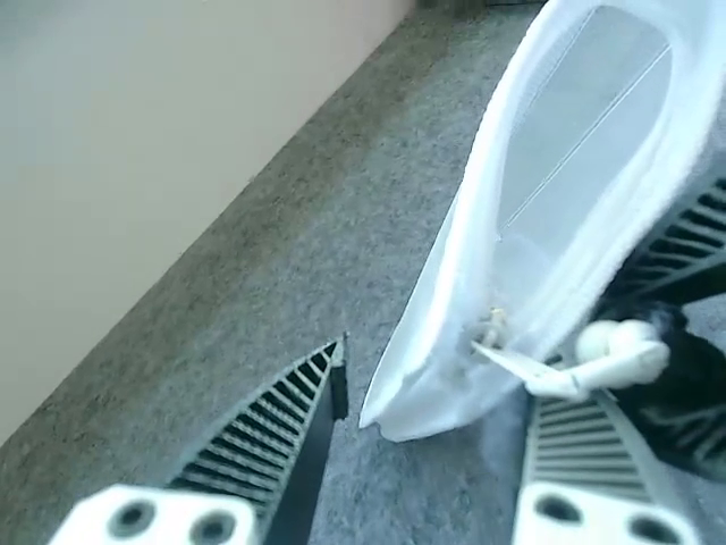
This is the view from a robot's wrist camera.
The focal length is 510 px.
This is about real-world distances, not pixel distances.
The spot at (244, 284) and the spot at (141, 401) are 5 inches apart.
The spot at (141, 401) has a depth from the camera of 15 inches.
The distance from the spot at (15, 172) to the spot at (625, 453) is 18 inches.
